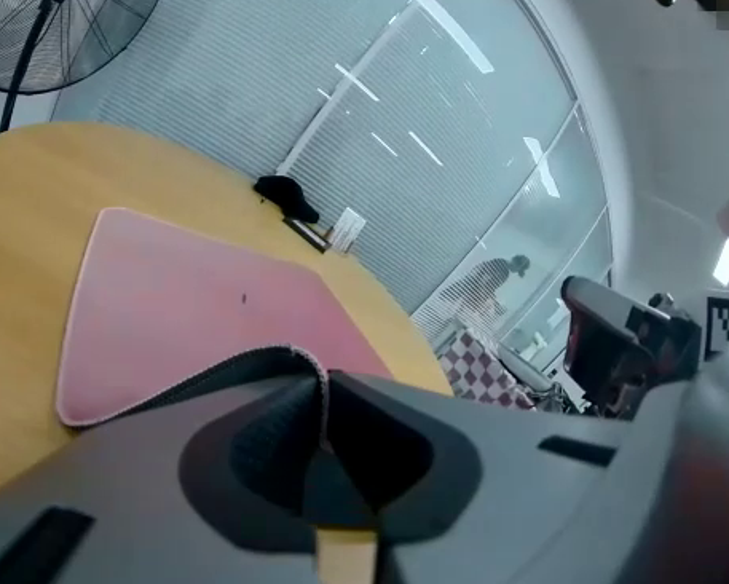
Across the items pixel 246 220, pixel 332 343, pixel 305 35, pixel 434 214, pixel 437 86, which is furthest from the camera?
pixel 434 214

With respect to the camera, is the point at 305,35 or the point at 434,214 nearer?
the point at 305,35

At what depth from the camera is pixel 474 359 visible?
4.453 ft

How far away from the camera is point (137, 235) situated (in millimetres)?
184

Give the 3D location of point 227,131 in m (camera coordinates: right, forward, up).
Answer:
(-0.479, 0.658, 0.577)

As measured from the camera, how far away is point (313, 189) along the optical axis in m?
0.891

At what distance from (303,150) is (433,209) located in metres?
0.656

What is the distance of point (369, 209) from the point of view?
101.7cm

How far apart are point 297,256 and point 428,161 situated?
0.811m

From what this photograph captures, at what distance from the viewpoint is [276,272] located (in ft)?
1.197

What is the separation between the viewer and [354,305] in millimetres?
514

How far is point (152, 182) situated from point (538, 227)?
6.258 ft

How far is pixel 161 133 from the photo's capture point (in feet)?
1.849

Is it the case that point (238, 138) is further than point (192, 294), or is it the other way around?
point (238, 138)

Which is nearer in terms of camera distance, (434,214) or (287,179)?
(287,179)

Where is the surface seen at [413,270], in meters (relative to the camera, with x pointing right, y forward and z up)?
(0.263, 1.287, 0.111)

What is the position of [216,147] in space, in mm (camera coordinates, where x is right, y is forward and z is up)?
(-530, 675, 526)

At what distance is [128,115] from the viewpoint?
471mm

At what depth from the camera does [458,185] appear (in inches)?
42.70

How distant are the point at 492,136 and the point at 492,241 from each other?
23.11 inches

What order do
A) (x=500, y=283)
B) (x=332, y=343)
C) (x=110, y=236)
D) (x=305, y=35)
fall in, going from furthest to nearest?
1. (x=500, y=283)
2. (x=305, y=35)
3. (x=332, y=343)
4. (x=110, y=236)

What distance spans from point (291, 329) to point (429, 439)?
0.243 meters

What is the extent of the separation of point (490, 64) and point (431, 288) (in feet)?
3.865
